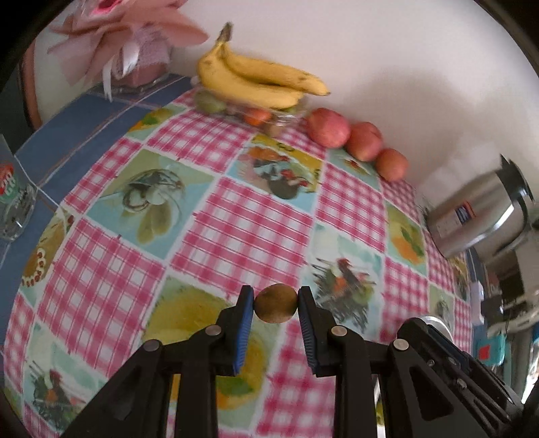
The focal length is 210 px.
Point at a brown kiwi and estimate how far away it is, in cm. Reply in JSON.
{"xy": [275, 304], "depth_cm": 11.3}
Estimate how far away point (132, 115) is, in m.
0.236
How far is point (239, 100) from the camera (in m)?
0.247
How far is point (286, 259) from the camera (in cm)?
21.6
